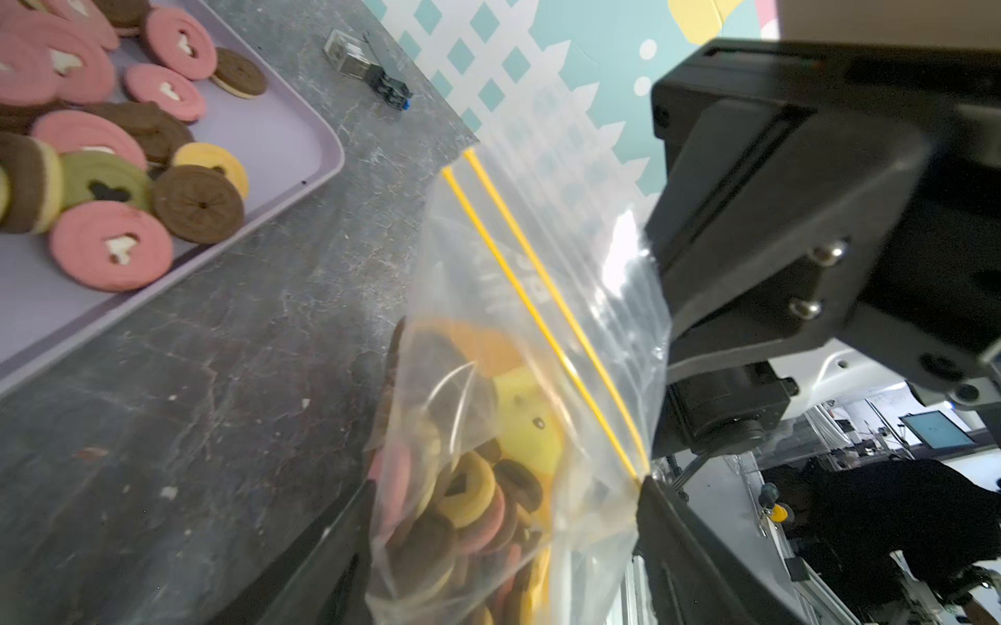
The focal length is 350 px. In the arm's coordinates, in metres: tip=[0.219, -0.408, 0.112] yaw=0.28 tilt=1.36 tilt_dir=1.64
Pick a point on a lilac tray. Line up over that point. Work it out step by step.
Lilac tray: pixel (293, 124)
Going straight down, the gripper lands at: (339, 565)
Gap right in the picture ≈ -0.117 m
Gap up in the picture ≈ 0.220 m
Picture right, in the arm's axes = (cos(yaw), sin(yaw)) = (cos(0.28), sin(0.28)) = (0.961, 0.276)
Picture up, in the arm's axes = (-sin(yaw), cos(yaw)) = (-0.276, 0.961)
Move = gap right * picture right + gap up * picture up = -0.117 * (0.961, 0.276) + 0.220 * (-0.276, 0.961) = (-0.173, 0.179) m
Goal = tip + move = (0.219, -0.408) + (-0.173, 0.179) = (0.046, -0.229) m
Length of the move = sqrt((-0.173)^2 + 0.179^2) = 0.249 m
Lined up to begin with (within 0.02 m)? 0.249 >= 0.02, so no
